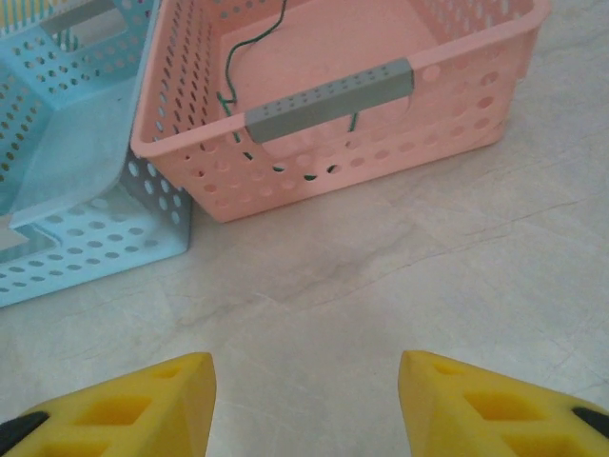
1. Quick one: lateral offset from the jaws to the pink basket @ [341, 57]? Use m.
0.032 metres right
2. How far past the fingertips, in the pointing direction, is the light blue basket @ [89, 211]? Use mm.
114 millimetres
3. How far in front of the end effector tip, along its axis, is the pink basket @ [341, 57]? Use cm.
28.5 centimetres
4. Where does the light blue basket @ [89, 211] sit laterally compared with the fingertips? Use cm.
11.5 centimetres left
